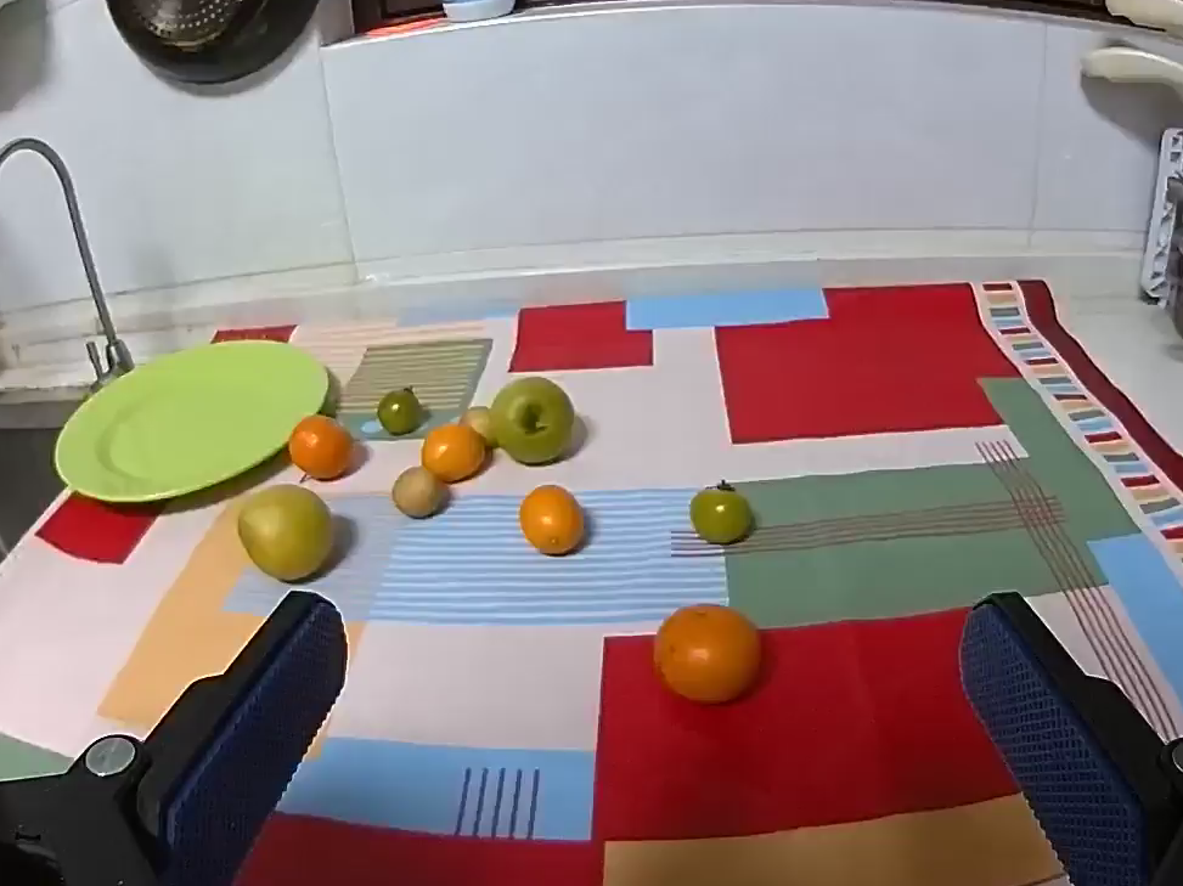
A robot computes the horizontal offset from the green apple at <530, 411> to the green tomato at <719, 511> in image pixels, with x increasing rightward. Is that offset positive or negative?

Positive

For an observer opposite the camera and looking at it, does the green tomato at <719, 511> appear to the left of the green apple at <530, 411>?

Yes

